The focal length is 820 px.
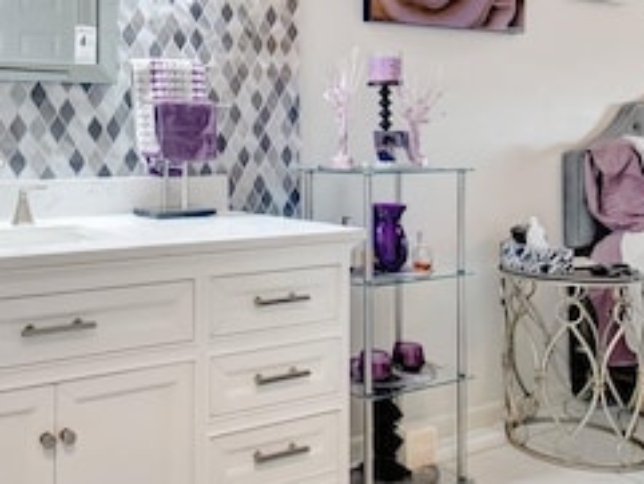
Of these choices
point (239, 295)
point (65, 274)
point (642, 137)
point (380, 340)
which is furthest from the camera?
point (642, 137)

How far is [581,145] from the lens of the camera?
3821mm

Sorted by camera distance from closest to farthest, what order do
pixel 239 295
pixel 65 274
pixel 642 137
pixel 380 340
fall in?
pixel 65 274 → pixel 239 295 → pixel 380 340 → pixel 642 137

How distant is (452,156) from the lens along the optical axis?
128 inches

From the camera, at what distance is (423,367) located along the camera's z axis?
288cm

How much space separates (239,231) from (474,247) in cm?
160

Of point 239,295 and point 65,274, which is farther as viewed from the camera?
point 239,295

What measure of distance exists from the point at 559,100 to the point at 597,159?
0.29 meters

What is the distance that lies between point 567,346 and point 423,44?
1.47 m

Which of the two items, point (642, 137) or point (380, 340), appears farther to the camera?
point (642, 137)

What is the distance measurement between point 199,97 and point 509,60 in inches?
62.2

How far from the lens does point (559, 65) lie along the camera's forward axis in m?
3.66

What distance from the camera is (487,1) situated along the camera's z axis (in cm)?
327

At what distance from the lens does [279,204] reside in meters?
2.71

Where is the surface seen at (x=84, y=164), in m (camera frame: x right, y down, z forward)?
(-0.67, -0.22, 2.23)

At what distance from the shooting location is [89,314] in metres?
1.65

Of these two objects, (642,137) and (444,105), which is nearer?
(444,105)

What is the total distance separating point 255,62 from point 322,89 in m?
0.30

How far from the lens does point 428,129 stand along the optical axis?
125 inches

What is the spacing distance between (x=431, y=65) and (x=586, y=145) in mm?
1018

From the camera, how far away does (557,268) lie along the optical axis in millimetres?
3192

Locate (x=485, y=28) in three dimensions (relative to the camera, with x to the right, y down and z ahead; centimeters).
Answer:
(60, -83, 328)

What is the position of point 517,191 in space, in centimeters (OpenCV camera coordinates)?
(76, -22, 355)
